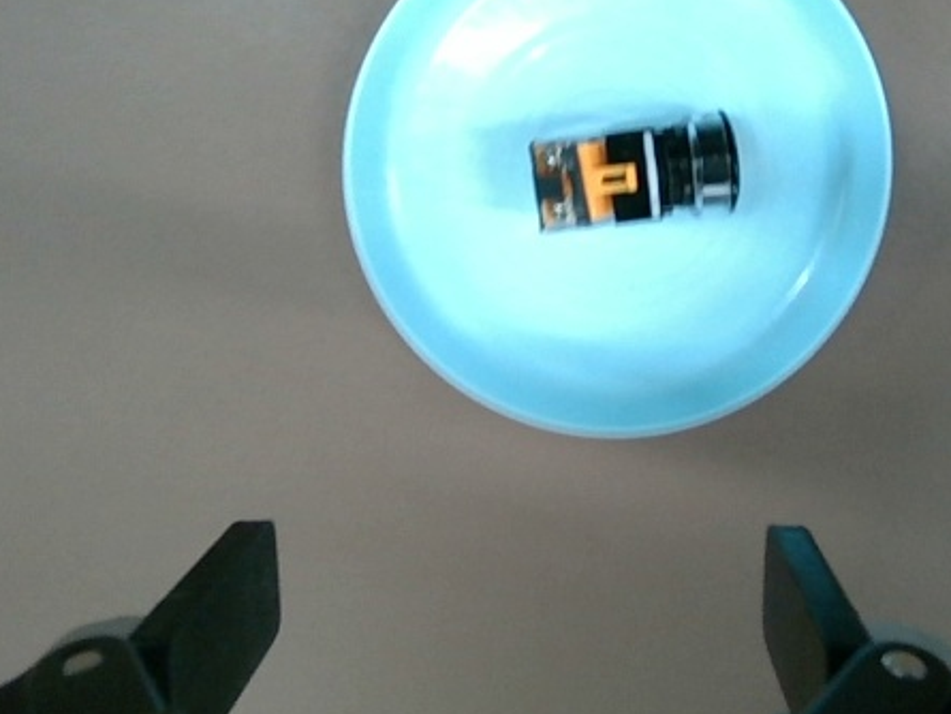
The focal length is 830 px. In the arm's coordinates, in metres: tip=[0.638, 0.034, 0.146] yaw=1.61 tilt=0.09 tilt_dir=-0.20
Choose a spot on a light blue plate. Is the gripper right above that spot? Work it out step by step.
Light blue plate: pixel (597, 11)
Where the gripper would land: (553, 356)
Offset right in the image ~ 0.019 m
Offset up in the image ~ 0.124 m
Image right, in the arm's axes = (cos(yaw), sin(yaw)) = (cos(1.61), sin(1.61)) = (-0.039, 0.999)
Image up, in the arm's axes = (-sin(yaw), cos(yaw)) = (-0.999, -0.039)
Move = offset right * image right + offset up * image up = 0.019 * (-0.039, 0.999) + 0.124 * (-0.999, -0.039) = (-0.125, 0.014) m
Target = tip + move = (0.638, 0.034) + (-0.125, 0.014) = (0.513, 0.048) m
Length of the move = sqrt((-0.125)**2 + 0.014**2) = 0.126 m
Lined up (within 0.02 m)? 0.126 >= 0.02, so no
